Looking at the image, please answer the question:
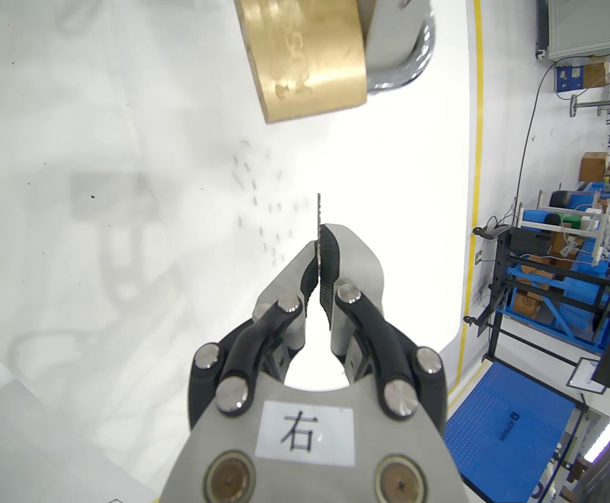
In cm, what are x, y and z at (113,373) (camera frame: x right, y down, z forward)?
(-17.0, 11.7, 19.1)

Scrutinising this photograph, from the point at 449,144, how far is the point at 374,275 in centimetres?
33.1

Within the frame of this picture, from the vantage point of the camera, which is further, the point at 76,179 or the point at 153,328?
the point at 153,328

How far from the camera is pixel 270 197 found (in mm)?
212

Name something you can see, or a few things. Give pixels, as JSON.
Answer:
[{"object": "key", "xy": [319, 212]}]

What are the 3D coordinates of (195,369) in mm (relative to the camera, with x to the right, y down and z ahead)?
(-34, 40, 71)

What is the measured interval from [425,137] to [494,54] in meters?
2.249

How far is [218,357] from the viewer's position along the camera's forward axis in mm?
73

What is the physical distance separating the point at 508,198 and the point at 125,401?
10.084ft

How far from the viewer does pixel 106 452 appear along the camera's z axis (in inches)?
8.10

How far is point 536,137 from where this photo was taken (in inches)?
89.77

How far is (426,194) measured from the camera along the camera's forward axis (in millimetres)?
321

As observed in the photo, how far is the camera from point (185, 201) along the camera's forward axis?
0.594ft

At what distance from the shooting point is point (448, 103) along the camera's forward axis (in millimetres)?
300

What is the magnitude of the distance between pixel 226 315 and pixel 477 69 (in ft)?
7.431

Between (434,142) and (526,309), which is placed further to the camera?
(526,309)

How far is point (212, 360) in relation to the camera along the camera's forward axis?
72 mm

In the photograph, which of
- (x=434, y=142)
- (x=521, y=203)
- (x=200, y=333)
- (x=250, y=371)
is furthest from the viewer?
(x=521, y=203)
